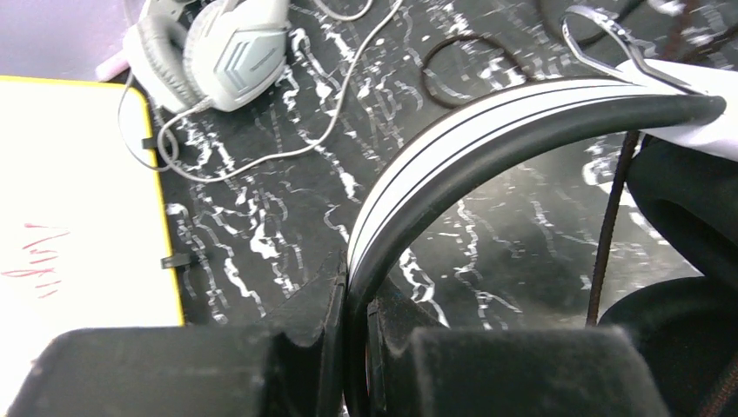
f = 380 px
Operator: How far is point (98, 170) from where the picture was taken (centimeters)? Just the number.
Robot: 43.1
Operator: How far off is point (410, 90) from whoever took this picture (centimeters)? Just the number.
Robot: 38.8
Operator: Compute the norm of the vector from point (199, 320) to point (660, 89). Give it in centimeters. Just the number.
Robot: 48.6
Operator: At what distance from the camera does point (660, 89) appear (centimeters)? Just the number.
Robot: 9.4
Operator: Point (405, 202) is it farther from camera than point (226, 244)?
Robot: no
